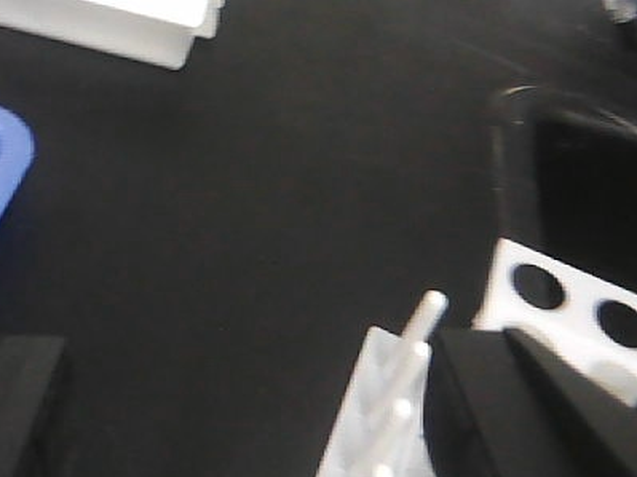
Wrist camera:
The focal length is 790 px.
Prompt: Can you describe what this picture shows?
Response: A blurry close view of a dark surface shows a white piece with round holes, a white piece with upright pegs, part of a white container at the top, a blue object at the left edge and a black bin-like object on the right, with dark gripper parts along the bottom.

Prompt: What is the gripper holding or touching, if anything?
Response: It's unclear; possibly nothing.

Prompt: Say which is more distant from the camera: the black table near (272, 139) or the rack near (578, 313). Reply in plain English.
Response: I'd go with the black table.

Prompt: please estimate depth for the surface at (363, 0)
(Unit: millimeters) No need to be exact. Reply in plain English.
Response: Roughly 597mm.

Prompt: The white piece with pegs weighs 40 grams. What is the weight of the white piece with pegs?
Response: The white piece with pegs weighs 40 grams.

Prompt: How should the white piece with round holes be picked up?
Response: Grip it gently by its edges.

